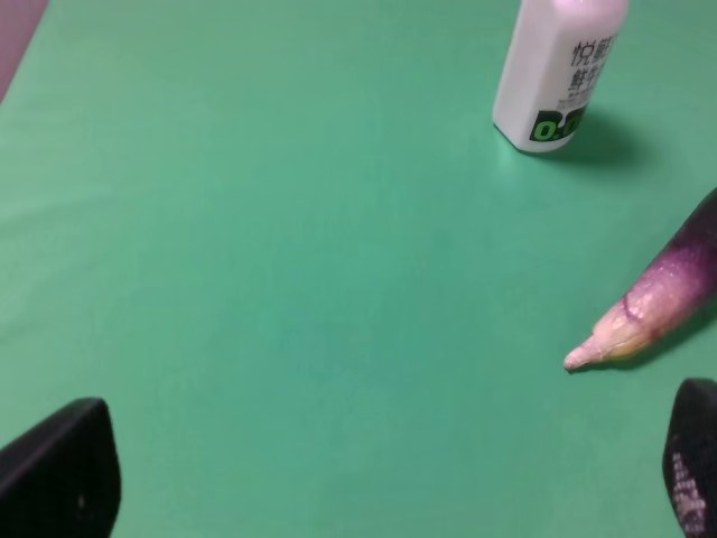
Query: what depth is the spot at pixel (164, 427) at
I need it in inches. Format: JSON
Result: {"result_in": 14.3}
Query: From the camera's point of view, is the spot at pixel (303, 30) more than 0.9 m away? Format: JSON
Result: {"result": false}
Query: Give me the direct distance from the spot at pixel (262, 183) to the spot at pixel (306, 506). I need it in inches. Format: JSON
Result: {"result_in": 8.4}
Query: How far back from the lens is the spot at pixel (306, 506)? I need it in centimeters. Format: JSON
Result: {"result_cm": 34.2}
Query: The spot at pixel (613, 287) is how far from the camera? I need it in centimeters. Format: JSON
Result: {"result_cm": 41.6}
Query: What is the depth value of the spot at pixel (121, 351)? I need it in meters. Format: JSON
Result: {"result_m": 0.388}
